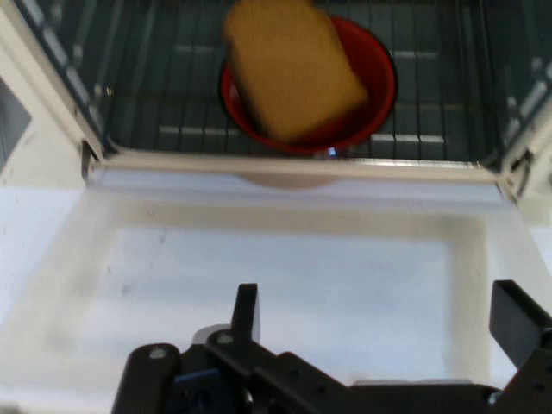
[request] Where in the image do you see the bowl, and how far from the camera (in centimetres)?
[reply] (375, 85), 47.1 cm
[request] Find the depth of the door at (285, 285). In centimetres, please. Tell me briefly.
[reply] About 49.2 cm.
